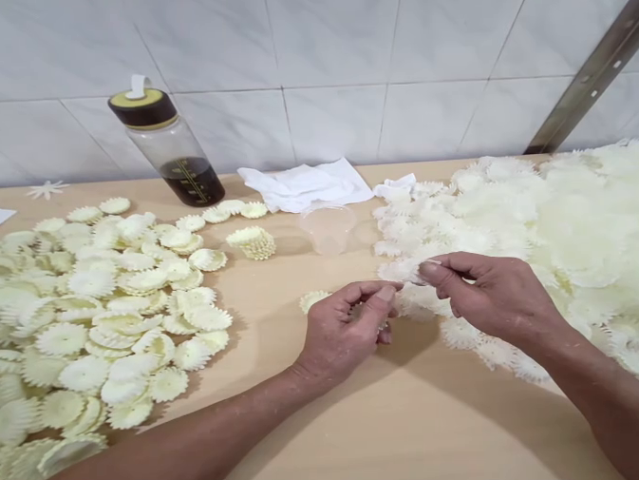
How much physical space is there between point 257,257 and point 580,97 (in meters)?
0.589

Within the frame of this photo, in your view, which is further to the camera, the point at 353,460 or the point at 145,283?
the point at 145,283

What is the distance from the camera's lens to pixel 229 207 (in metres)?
0.479

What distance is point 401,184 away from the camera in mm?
500

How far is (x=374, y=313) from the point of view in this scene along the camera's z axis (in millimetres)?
256

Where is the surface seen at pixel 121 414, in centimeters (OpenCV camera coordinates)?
(-19.4, 22.7, 27.6)

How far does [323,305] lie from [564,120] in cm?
58.7

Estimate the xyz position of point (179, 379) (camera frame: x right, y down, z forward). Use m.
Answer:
(-0.146, 0.192, 0.297)

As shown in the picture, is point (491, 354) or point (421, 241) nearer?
point (491, 354)

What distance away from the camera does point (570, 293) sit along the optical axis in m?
0.314

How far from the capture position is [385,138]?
0.547 meters

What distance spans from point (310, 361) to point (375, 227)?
273mm

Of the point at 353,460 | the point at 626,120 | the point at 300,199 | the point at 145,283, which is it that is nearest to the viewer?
the point at 353,460

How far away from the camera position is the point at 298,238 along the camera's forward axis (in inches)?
17.32

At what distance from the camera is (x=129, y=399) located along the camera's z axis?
10.61 inches

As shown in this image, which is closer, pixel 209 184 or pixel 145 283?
pixel 145 283

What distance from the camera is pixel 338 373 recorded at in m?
0.238

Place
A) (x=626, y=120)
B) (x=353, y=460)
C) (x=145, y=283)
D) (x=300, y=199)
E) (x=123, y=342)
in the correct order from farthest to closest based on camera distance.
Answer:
(x=626, y=120)
(x=300, y=199)
(x=145, y=283)
(x=123, y=342)
(x=353, y=460)

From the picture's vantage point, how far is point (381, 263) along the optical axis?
39.7cm

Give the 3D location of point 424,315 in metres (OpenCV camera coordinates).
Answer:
(0.125, 0.118, 0.332)

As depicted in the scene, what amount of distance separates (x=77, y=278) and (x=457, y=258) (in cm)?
39.4

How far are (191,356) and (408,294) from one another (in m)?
0.257

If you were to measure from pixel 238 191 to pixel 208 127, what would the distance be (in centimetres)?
12.7
